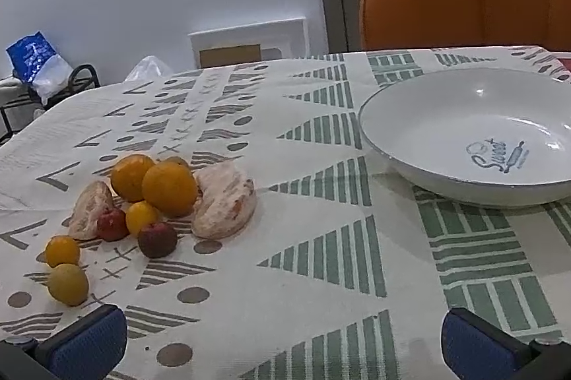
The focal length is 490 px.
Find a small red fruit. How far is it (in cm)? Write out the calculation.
Position in the image: (159, 237)
Opposite edges: (139, 246), (177, 233)
Size in pixels = √((177 - 139)² + (246 - 233)²) = 40 px
Real size ≈ 2.7 cm
Distance from the camera = focal length · real size / size in pixels = 490 · 2.7 / 40 = 33.1 cm
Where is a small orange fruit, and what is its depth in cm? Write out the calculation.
Position in the image: (126, 177)
Opposite edges: (122, 197), (137, 154)
Size in pixels = √((137 - 122)² + (197 - 154)²) = 46 px
Real size ≈ 3.6 cm
Distance from the camera = focal length · real size / size in pixels = 490 · 3.6 / 46 = 38.3 cm
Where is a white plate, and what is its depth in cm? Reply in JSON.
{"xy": [482, 136], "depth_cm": 38.2}
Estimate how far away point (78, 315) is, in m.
0.28
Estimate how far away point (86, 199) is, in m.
0.37
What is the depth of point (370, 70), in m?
0.56
